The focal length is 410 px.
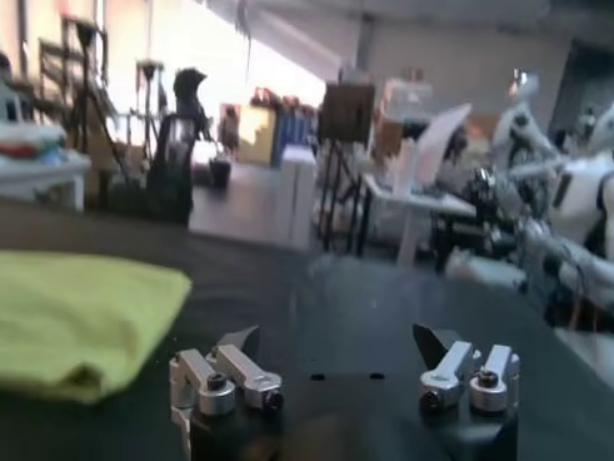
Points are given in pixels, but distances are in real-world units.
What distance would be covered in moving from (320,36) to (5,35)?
345.2 centimetres

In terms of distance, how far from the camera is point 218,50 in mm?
5210

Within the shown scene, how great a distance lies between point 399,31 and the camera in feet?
17.714

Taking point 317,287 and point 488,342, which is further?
point 317,287

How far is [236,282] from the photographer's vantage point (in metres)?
0.698

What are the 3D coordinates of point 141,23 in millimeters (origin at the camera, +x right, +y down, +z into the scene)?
(-1931, -2422, 4891)

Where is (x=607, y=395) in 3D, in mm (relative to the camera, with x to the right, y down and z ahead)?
(340, 186, 449)

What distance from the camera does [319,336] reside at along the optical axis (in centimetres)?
53.3

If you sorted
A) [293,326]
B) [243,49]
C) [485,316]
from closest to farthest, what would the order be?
[293,326] → [485,316] → [243,49]

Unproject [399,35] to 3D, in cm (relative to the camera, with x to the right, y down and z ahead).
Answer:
(122.1, -255.3, 540.4)

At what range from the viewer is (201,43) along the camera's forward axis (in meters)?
5.146

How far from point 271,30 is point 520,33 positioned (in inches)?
128.68

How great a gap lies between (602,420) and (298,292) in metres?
0.431

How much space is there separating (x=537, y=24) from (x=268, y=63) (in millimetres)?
3495

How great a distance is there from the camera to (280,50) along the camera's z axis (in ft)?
17.840

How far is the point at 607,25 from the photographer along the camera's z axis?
16.732ft

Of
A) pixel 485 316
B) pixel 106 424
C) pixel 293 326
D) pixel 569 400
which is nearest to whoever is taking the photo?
pixel 106 424

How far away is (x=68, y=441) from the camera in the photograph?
303 mm

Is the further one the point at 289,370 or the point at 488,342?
the point at 488,342

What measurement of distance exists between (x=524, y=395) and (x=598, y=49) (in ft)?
21.262

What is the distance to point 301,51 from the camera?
17.854 ft

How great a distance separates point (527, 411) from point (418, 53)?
574.6 centimetres

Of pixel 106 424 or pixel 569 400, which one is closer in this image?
pixel 106 424
